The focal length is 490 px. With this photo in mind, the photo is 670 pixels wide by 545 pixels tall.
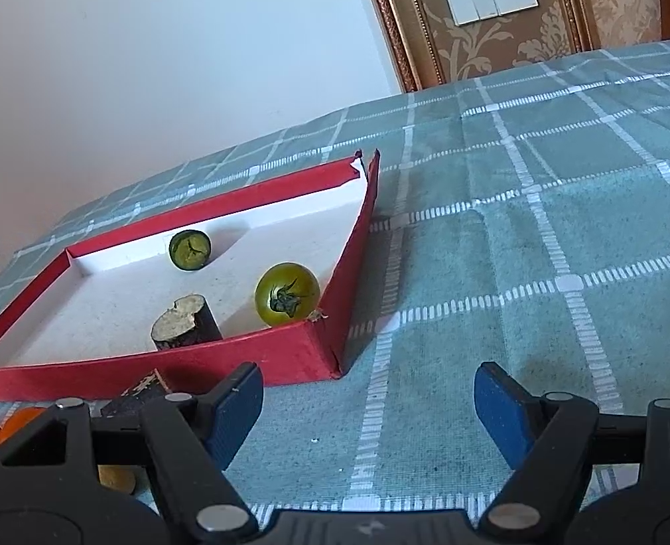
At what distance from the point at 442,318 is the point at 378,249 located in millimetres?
87

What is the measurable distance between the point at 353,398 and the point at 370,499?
0.053 metres

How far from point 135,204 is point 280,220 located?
365 millimetres

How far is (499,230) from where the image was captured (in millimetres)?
266

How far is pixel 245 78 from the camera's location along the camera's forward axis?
2.854 ft

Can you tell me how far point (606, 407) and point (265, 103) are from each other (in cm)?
86.3

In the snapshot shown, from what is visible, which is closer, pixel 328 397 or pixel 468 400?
pixel 468 400

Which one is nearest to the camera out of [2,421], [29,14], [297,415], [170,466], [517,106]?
[170,466]

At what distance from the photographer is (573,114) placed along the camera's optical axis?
0.377m

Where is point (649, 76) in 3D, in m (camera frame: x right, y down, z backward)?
(0.319, -0.199, -0.403)

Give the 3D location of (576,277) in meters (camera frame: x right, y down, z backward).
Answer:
(0.110, 0.003, -0.208)

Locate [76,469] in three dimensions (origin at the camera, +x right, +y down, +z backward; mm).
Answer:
(-41, 31, -65)

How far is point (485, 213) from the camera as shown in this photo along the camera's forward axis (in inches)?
11.37

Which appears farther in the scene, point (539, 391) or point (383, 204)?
point (383, 204)

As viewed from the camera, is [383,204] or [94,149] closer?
[383,204]

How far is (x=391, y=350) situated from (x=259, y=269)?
137 millimetres

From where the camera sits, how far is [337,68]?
87.6cm

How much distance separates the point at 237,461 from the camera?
0.630 ft

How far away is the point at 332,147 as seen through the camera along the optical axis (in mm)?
510

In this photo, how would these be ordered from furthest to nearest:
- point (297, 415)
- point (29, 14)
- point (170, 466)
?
point (29, 14) → point (297, 415) → point (170, 466)

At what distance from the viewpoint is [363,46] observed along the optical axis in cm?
86.2

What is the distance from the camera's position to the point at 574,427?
3.05 inches
